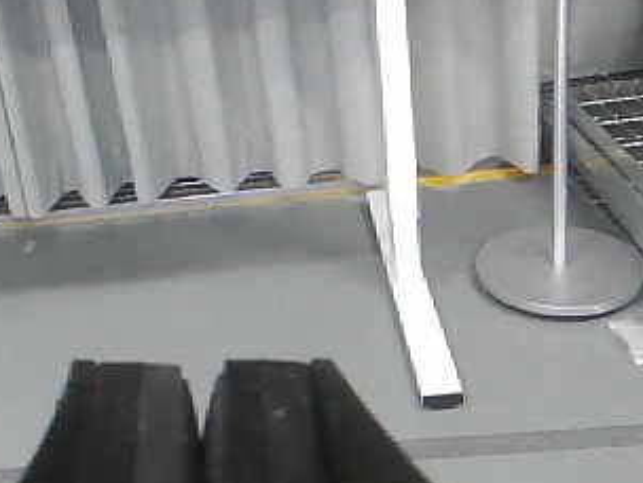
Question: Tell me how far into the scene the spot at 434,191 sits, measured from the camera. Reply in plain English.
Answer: That's 2.21 m.

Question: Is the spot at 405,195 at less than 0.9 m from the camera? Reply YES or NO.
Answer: NO.

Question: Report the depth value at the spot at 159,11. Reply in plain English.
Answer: Approximately 2.05 m.

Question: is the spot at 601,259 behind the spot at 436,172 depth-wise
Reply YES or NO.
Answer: NO.

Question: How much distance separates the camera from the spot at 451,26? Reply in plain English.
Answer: The camera is 2.06 m from the spot at 451,26.

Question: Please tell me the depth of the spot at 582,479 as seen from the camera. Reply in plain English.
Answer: It's 1.46 m away.

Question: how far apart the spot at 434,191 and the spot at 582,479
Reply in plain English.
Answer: roughly 0.87 m

